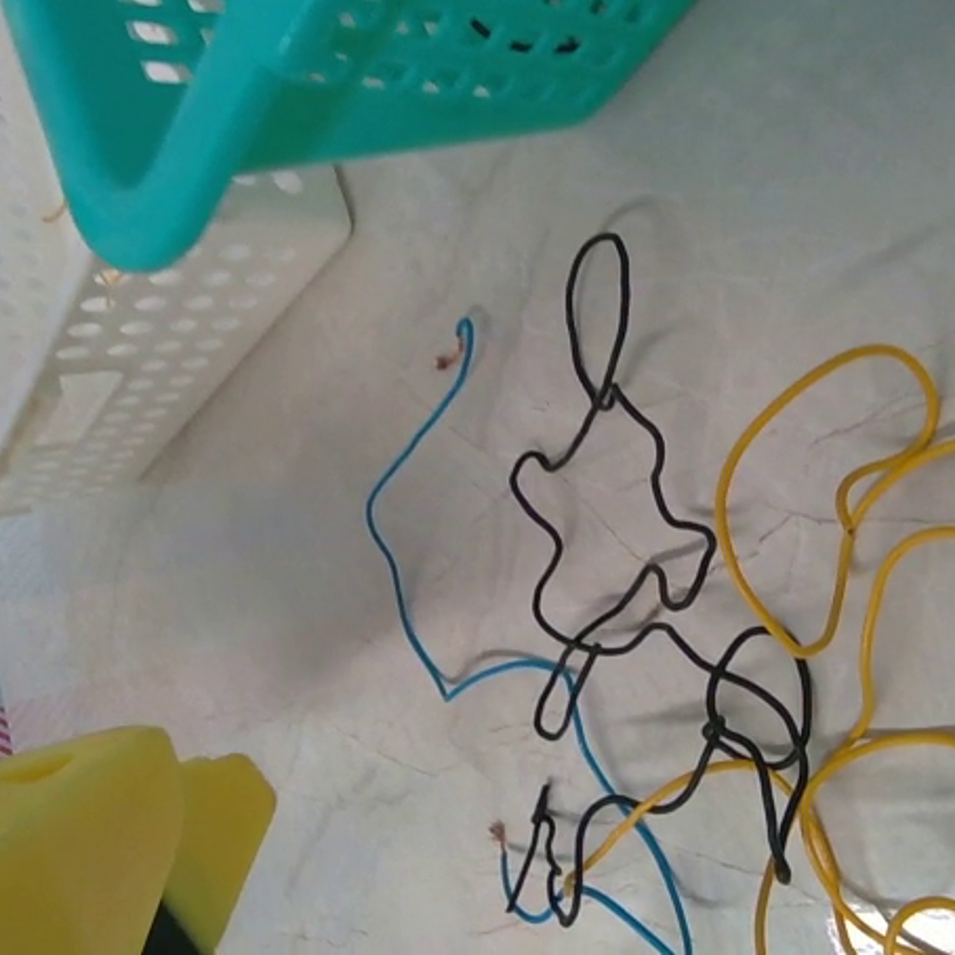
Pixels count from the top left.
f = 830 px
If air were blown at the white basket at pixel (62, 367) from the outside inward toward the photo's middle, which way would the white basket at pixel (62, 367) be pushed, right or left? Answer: right
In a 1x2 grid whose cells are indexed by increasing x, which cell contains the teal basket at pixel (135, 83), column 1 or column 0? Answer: column 0
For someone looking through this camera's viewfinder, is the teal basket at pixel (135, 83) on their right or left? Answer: left
